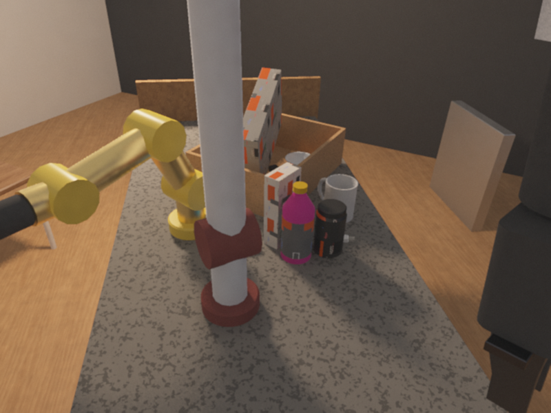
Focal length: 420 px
What's the length of the vector from the box at 277,199 to the bottle at 297,226?
A) 26 cm
B) 8 cm
C) 14 cm
B)

I want to know how far the box at 277,199 is from the camera.
A) 91 cm
B) 168 cm
A)

The bottle at 297,226 — depth?
A) 88 cm
B) 186 cm
A)

What's the distance to the jar at 330,228 from the camera position?
A) 91 cm
B) 135 cm
A)

